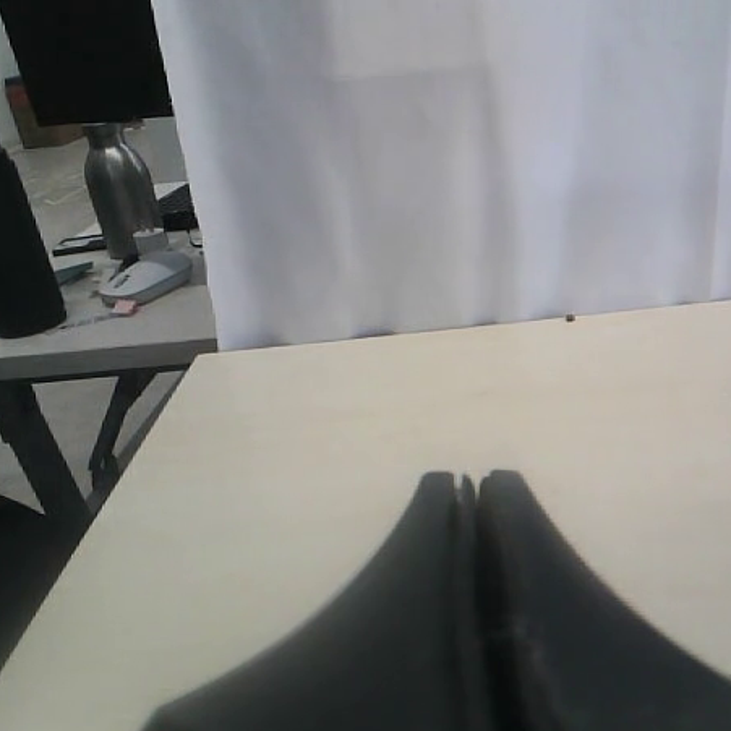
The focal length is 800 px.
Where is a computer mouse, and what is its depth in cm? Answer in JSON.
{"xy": [162, 271], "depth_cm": 93.1}
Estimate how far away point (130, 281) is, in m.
0.912
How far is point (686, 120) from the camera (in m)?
0.619
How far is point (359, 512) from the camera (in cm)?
47.4
